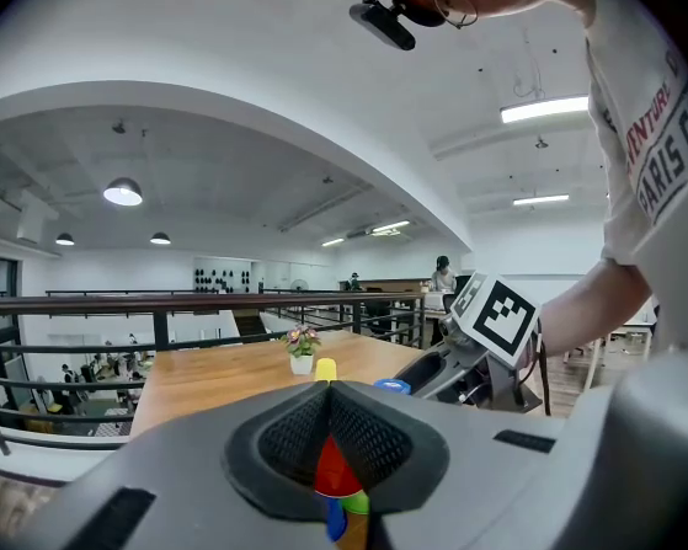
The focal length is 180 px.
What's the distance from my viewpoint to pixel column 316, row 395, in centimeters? 8.6 centimeters
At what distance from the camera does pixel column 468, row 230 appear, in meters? 4.384 meters
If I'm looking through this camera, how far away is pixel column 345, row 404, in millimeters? 84 millimeters
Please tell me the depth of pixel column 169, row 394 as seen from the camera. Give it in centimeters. 28.1 centimeters
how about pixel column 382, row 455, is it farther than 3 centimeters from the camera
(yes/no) yes
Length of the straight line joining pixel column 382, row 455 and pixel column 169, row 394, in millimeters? 530 millimeters
